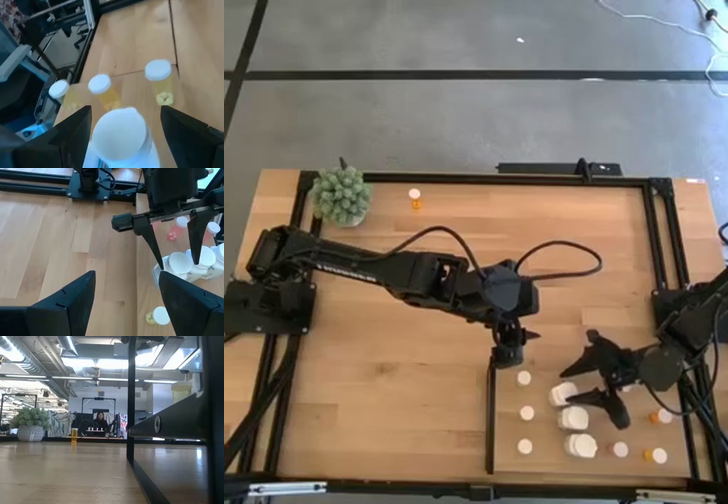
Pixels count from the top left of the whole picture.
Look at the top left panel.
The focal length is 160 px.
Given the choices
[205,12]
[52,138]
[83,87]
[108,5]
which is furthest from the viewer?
[108,5]

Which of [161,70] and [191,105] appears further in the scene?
[191,105]

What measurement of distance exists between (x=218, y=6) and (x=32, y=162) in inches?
19.53

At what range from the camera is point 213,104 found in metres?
0.23

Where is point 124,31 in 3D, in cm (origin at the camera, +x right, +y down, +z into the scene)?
(3.7, -15.9, 47.7)

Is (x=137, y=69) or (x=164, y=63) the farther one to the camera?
(x=137, y=69)

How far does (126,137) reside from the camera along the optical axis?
0.10 m

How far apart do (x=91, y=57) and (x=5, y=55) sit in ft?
2.73

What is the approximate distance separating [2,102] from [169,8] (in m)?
0.90

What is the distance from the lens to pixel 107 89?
185 millimetres

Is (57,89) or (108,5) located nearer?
(57,89)

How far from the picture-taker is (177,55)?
1.057ft

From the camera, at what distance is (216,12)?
370mm

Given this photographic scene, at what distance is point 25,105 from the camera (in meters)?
0.83

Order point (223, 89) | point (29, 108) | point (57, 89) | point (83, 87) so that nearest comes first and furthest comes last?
point (57, 89) → point (223, 89) → point (83, 87) → point (29, 108)

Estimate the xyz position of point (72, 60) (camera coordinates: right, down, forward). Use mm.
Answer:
(-524, -312, 2093)

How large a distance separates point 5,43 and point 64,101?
98.4 centimetres

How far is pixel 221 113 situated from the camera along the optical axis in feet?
0.70

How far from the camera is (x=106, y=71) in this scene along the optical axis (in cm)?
37.5

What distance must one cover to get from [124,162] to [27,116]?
0.92m

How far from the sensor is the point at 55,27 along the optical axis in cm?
70.2

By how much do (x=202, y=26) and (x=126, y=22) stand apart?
233mm

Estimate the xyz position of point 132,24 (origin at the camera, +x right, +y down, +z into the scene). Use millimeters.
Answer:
(62, -184, 487)
